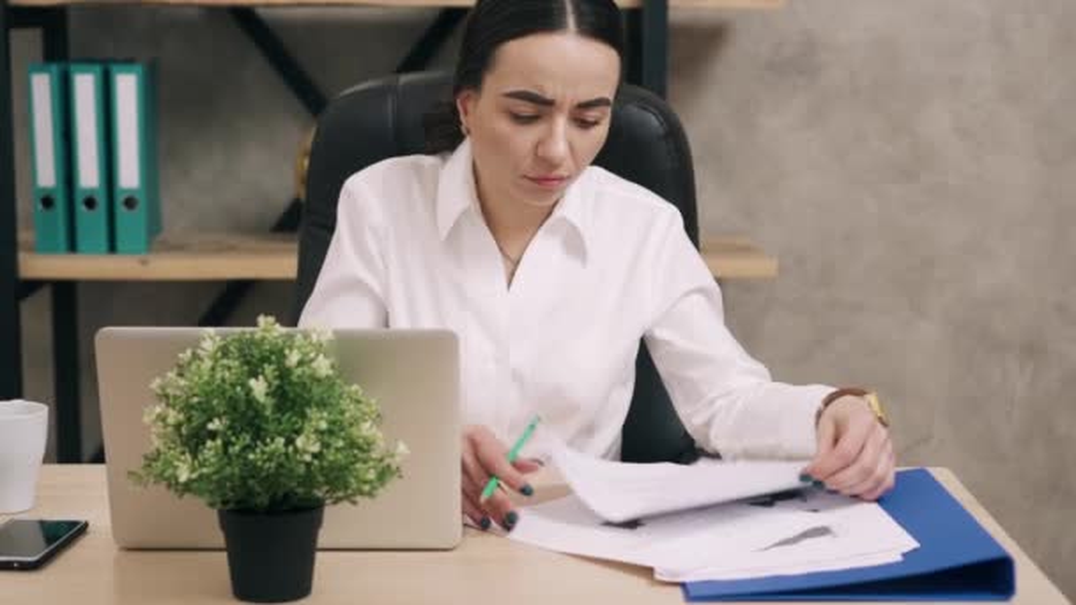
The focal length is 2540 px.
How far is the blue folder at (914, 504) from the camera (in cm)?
285.0
